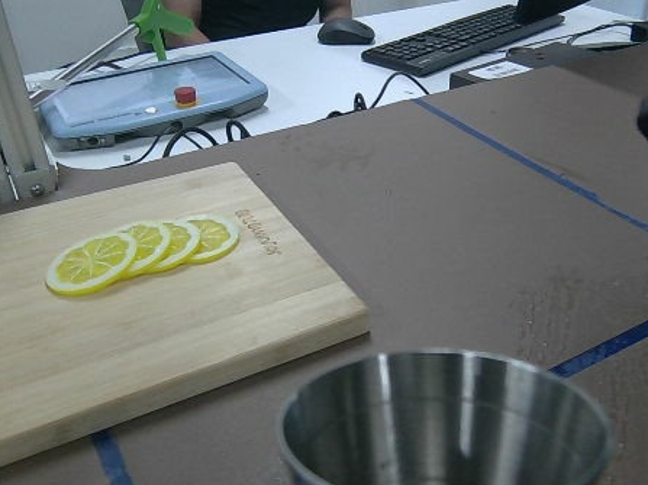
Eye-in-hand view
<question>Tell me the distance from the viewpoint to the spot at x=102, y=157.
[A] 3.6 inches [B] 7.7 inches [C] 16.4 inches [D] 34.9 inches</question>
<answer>D</answer>
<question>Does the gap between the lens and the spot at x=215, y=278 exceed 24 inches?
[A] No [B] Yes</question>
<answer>A</answer>
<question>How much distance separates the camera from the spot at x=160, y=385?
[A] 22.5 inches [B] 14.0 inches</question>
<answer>B</answer>
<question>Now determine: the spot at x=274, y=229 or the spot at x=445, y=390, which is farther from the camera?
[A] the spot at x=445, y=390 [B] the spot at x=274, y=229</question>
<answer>B</answer>
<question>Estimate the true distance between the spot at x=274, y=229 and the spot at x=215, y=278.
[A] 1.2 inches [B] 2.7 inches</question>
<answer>B</answer>
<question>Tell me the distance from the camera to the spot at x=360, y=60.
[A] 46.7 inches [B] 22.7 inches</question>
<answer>A</answer>
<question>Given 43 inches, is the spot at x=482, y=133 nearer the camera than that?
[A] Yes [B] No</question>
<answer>A</answer>
